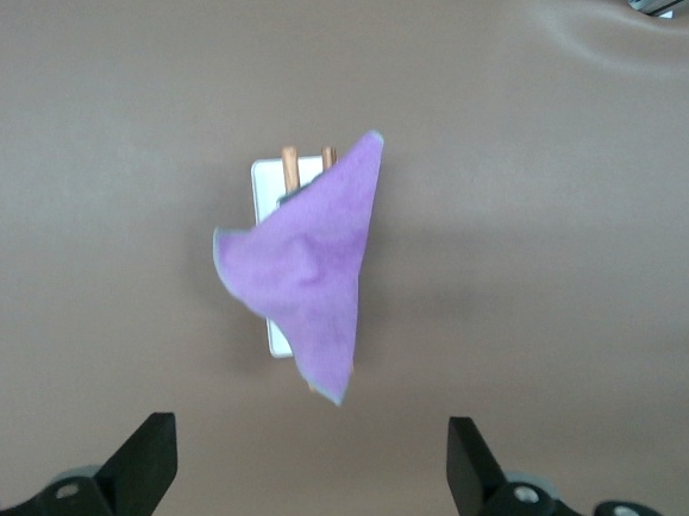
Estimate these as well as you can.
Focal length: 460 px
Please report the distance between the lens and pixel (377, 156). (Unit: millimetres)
439 mm.

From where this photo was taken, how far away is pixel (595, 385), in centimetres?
68.4 cm.

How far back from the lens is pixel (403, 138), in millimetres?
588 mm.

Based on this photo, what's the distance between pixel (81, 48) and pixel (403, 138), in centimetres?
38.1 cm.

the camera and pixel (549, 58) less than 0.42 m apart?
No.

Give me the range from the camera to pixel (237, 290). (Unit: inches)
18.7 in.

